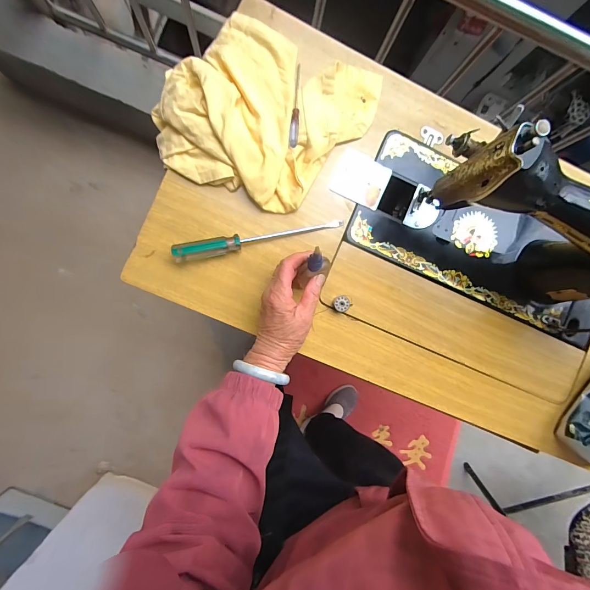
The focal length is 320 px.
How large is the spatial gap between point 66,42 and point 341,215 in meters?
1.017

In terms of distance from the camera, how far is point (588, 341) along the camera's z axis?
1.633ft

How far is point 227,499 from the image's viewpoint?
31.8 cm

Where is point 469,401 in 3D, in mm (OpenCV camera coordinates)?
(264, 160, 482)

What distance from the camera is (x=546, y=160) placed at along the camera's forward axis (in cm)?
29.3

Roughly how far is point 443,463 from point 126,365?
1.222 meters

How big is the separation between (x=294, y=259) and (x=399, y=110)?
28.4 centimetres

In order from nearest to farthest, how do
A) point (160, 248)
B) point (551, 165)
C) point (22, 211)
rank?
point (551, 165), point (160, 248), point (22, 211)

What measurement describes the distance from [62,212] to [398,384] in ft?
4.192

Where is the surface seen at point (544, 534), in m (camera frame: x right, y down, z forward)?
(0.956, 0.919, 1.224)

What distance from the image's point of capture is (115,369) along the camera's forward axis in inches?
42.62

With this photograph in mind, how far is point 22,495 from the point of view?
1.023 metres

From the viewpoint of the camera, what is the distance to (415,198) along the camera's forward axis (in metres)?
0.462

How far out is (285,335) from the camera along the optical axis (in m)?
0.375

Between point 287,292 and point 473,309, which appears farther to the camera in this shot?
point 473,309

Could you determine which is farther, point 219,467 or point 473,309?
point 473,309

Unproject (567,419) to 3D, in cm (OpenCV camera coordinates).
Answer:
(40.9, 18.7, 48.0)

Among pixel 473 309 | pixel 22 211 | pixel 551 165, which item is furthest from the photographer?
pixel 22 211

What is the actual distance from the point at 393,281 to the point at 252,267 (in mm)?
205

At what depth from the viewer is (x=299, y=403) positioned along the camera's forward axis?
1.169m

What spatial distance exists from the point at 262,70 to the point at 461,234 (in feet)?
1.190

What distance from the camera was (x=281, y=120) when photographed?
426 mm
